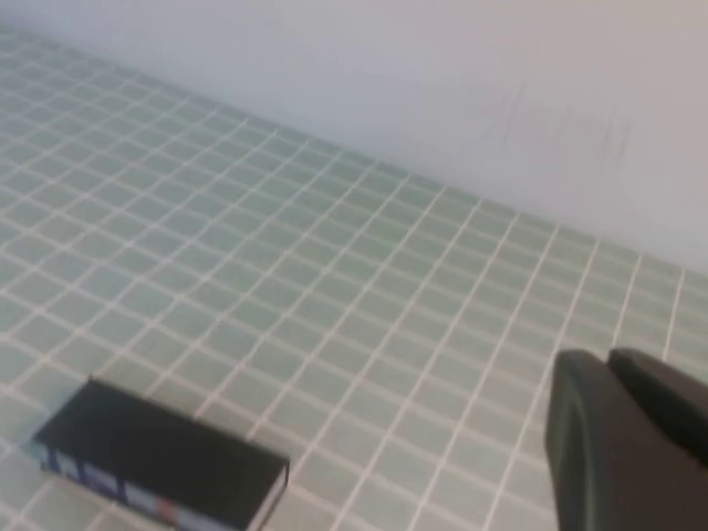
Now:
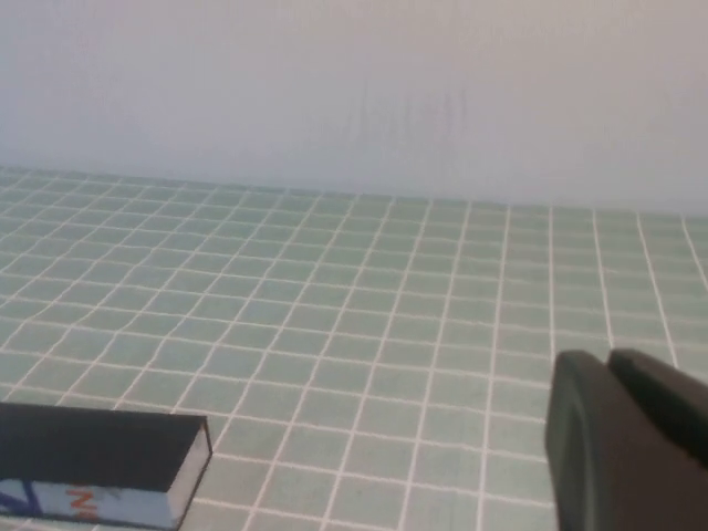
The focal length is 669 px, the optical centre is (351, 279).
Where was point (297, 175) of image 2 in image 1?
[425, 172]
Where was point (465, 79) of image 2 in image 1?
[636, 132]
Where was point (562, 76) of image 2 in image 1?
out of view
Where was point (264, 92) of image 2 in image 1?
[416, 83]
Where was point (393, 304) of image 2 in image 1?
[491, 354]
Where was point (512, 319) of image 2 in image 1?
hidden
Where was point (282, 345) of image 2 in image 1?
[373, 375]
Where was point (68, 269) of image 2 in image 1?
[185, 222]
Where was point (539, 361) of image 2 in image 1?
hidden
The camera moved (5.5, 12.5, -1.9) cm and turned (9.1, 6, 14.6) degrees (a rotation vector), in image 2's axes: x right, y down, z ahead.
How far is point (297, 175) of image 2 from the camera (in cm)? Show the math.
Match in image 1: (425, 172)
Lens distortion: small
With the camera's turn undone = (425, 172) rotated by (-9.1, -6, -14.6) degrees = (339, 272)
Shift in y = 272 - 175 = 97 px
Pixels from centre = 272 - 279 = -7 px
Depth = (focal length × move down - pixels from centre × move ahead) / shift = (669 × 12.5 - (-7) × (-1.9)) / 97 = (8362.5 - 13.3) / 97 = 8349.2 / 97 = 86.1 cm
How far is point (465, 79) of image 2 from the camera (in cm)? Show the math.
Match in image 1: (636, 132)
Lens distortion: small
With the camera's turn undone = (636, 132) rotated by (-9.1, -6, -14.6) degrees = (521, 189)
Shift in y = 189 - 79 = 110 px
Pixels from centre = 189 - 279 = -90 px
Depth = (focal length × move down - pixels from centre × move ahead) / shift = (669 × 12.5 - (-90) × (-1.9)) / 110 = (8362.5 - 171) / 110 = 8191.5 / 110 = 74.5 cm
